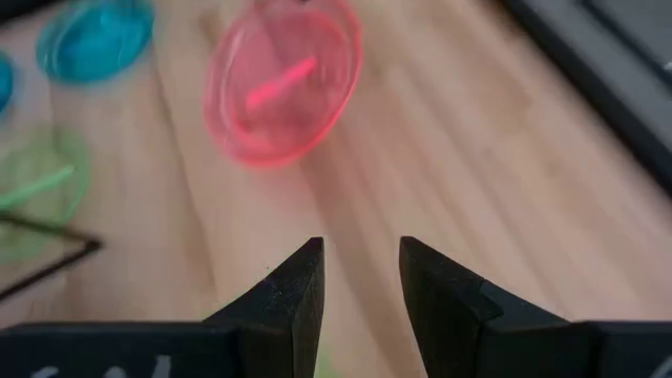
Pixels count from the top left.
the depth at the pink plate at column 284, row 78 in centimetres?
38.0 cm
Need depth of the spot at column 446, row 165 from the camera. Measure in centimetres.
32.3 cm
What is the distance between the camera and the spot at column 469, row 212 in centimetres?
30.4 cm
